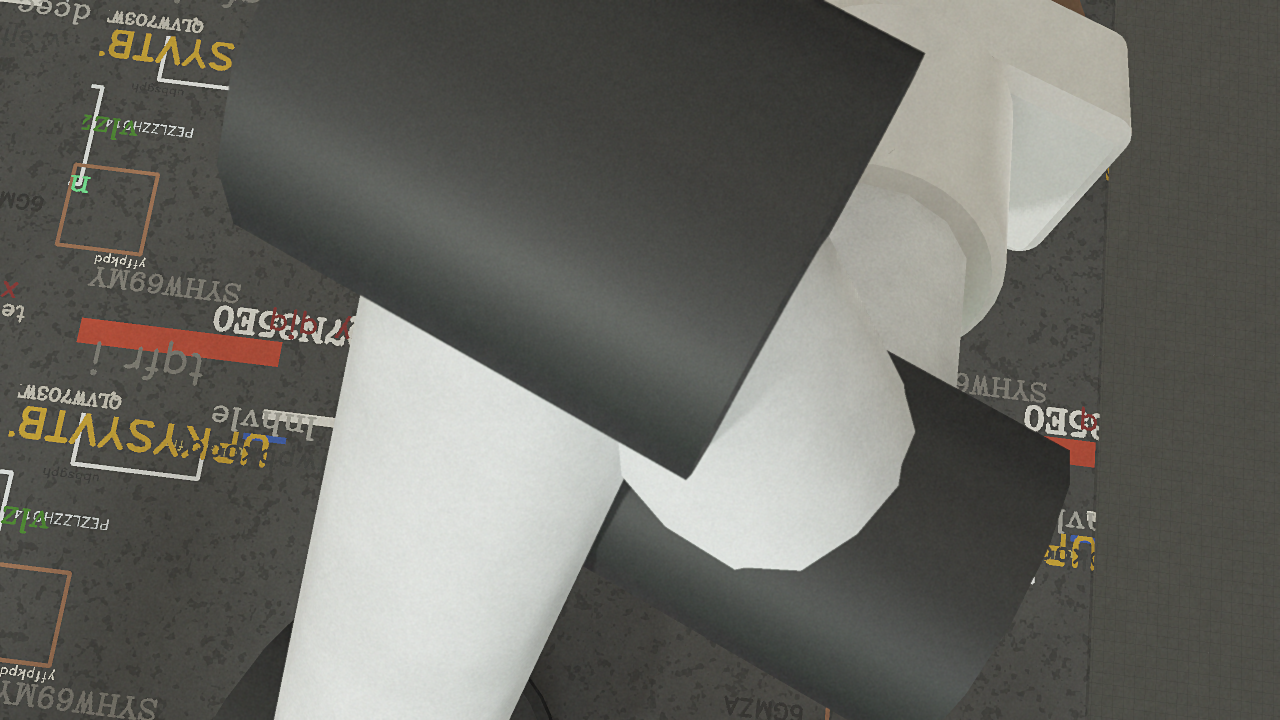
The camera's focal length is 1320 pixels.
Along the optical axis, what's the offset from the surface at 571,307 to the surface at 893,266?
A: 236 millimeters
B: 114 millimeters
B
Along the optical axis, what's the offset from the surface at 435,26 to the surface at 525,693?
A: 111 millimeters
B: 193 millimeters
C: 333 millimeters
C
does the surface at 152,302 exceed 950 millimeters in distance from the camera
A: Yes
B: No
B
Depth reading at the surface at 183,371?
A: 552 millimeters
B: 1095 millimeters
A
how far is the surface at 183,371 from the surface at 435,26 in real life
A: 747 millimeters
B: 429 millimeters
B
